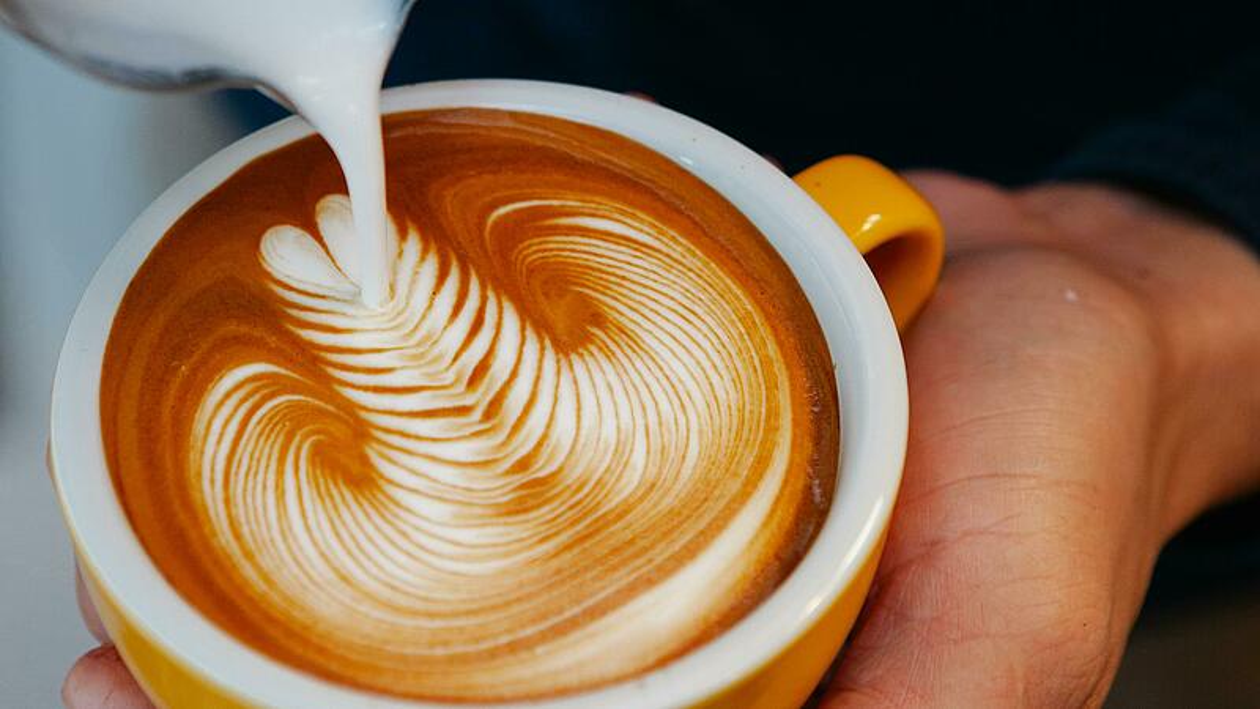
Operator: Let me know the depth of the cup handle.
Robot: 26.2 cm
